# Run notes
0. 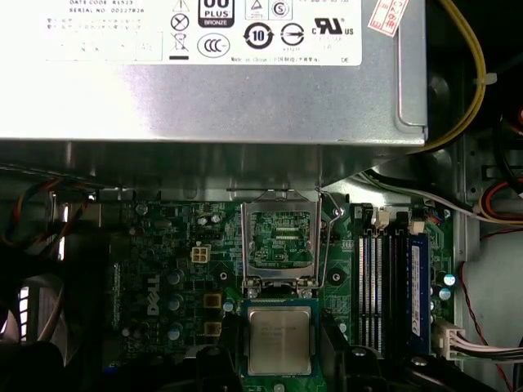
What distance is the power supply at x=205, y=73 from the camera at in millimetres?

77 millimeters

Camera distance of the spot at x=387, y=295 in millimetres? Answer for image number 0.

211 millimeters

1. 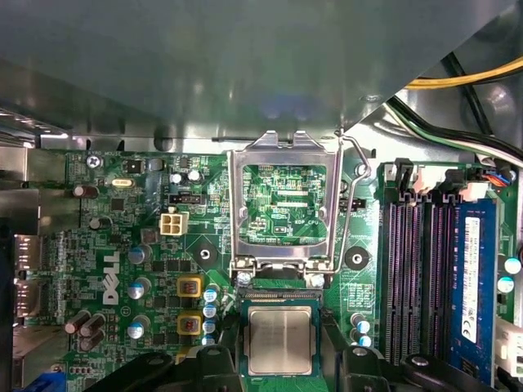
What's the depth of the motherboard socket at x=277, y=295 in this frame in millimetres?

155 millimeters

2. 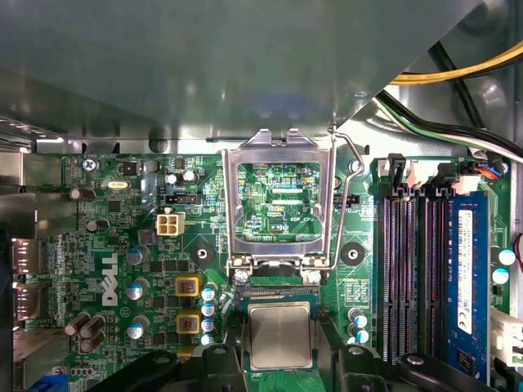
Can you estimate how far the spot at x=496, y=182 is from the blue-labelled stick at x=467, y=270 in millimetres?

53 millimeters

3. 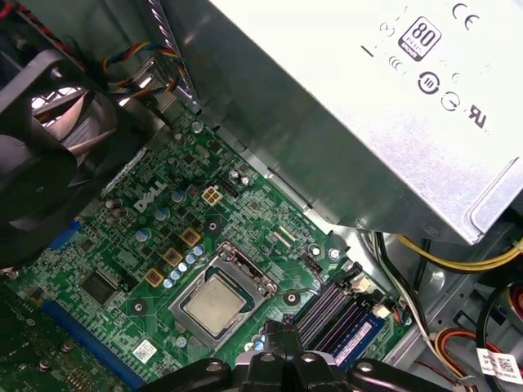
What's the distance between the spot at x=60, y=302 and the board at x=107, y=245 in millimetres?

49 millimeters

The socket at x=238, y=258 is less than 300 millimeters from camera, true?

yes

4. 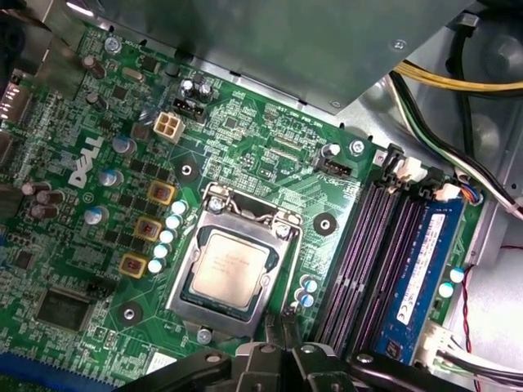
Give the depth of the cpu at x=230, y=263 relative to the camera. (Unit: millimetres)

155 millimeters

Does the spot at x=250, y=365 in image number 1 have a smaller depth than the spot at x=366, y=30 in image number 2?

no

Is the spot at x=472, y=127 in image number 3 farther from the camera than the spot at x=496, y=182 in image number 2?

no

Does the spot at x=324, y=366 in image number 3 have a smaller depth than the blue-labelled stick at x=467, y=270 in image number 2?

yes

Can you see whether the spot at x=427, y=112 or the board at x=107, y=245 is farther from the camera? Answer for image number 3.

the board at x=107, y=245

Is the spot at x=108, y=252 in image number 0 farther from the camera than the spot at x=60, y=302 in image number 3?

no

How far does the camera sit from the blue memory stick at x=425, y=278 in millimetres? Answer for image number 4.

145 millimeters

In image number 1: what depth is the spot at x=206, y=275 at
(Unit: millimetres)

160 millimeters

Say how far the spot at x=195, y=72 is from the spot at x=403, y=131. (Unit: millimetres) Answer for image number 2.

128 millimeters

